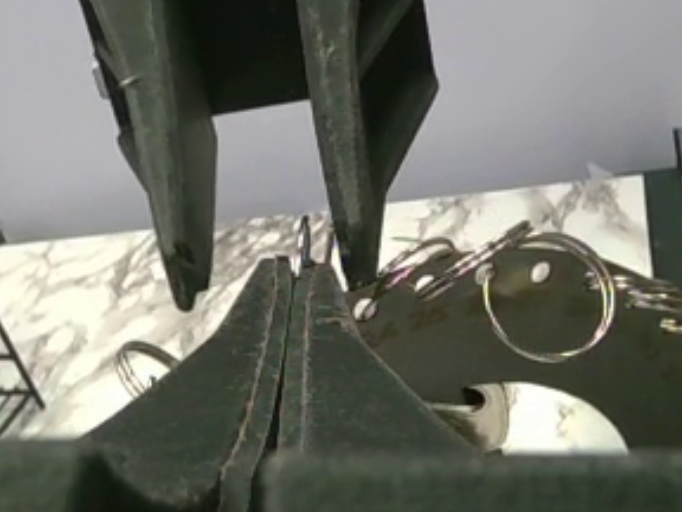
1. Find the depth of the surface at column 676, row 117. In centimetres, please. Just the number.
82.7
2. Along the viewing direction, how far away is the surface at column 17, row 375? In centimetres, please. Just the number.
78.7
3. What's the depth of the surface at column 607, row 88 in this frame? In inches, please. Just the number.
32.4
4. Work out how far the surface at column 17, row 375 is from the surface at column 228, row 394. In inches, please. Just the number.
29.4
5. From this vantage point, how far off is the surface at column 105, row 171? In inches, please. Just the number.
39.3
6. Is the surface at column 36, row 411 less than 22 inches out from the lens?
No.
